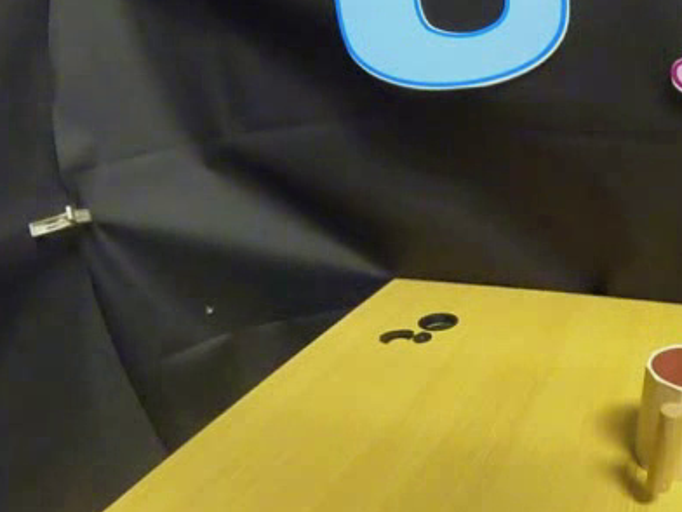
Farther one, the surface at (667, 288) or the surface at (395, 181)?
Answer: The surface at (395, 181).
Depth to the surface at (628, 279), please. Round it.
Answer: 0.66m.
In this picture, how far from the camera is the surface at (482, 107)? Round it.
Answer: 0.64m.
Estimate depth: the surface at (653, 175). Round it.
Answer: 0.57m.
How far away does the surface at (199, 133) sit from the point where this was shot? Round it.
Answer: 0.80m.
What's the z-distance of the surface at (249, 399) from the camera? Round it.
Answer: 0.59m.
